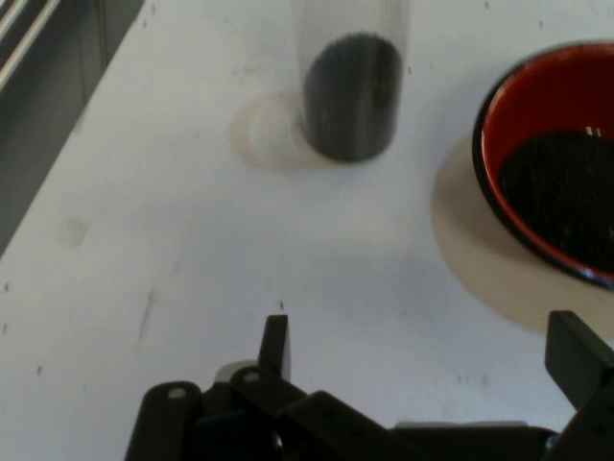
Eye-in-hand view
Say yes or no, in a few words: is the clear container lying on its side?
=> No, it's standing upright.
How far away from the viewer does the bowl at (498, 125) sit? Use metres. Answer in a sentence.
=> I'd estimate 0.342m.
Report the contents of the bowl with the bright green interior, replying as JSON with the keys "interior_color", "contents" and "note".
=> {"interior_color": "red", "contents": "a dark, blackish material", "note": "The bowl's interior is red, not bright green."}
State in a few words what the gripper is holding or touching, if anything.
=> Nothing; its jaws are empty.
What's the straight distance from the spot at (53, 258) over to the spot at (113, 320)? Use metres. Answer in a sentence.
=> My estimate is 0.062m.
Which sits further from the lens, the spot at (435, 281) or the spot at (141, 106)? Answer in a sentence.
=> It's the spot at (141, 106).
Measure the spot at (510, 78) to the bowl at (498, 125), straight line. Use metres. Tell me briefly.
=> ~0.027m
